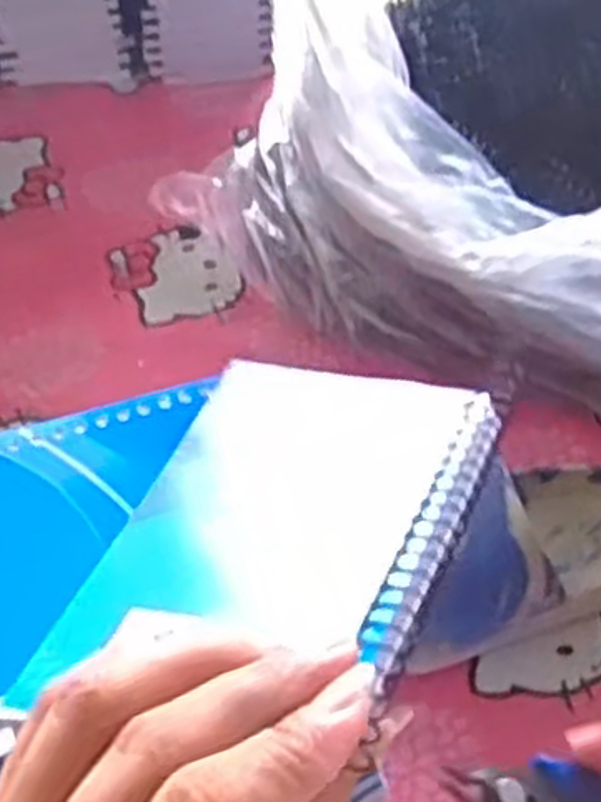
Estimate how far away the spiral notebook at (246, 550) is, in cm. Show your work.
Edges: (5, 706), (489, 400)
Real size ≈ 14.5 cm
Size in the image = √((489 - 5)² + (706 - 400)²) = 573 px
Focal length ≈ 1110 px
Distance = focal length × real size / size in the image = 1110 × 14.5 / 573 = 28.1 cm
